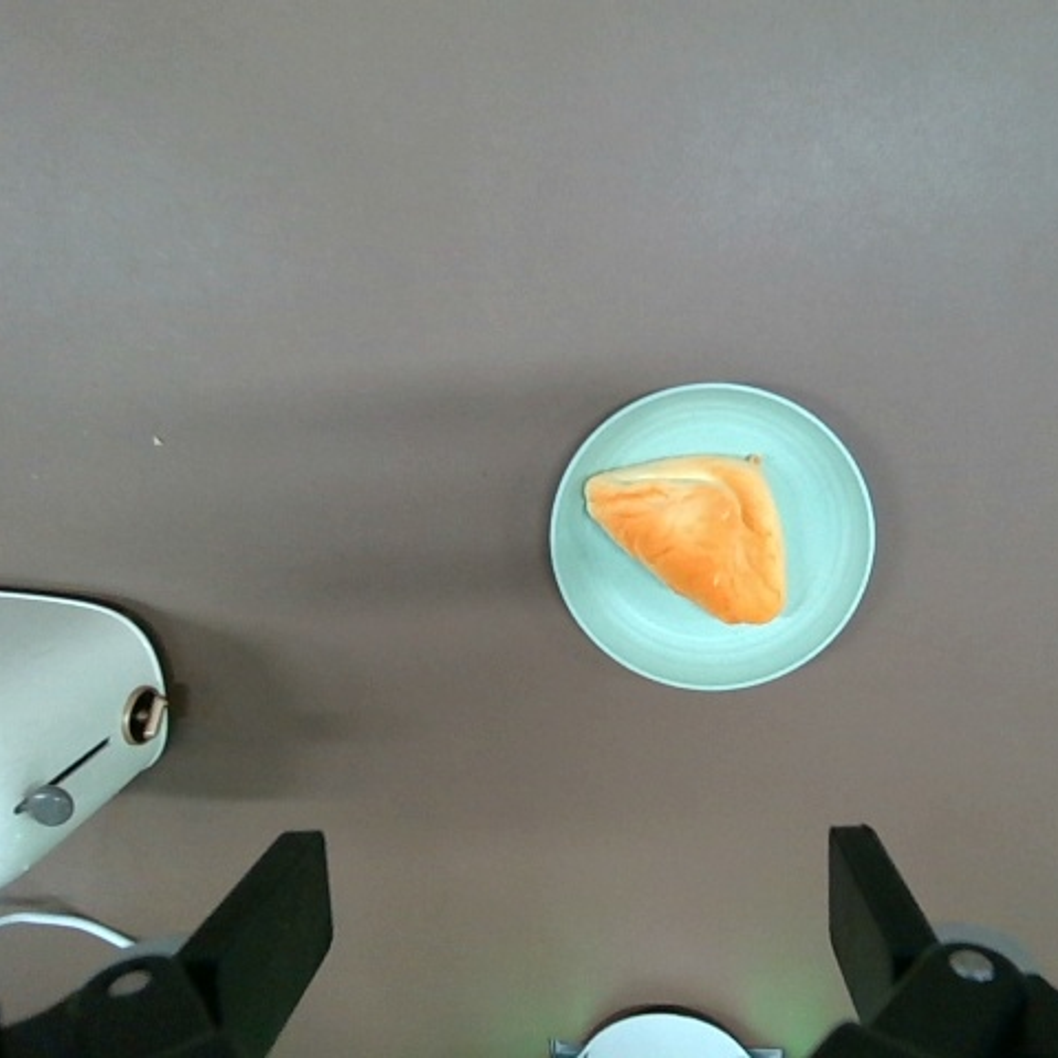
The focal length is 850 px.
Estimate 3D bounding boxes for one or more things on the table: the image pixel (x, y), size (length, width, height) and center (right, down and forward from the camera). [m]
- light blue plate: [821, 490], [0.197, 0.192, 0.015], [0.115, 0.008, 0.529] m

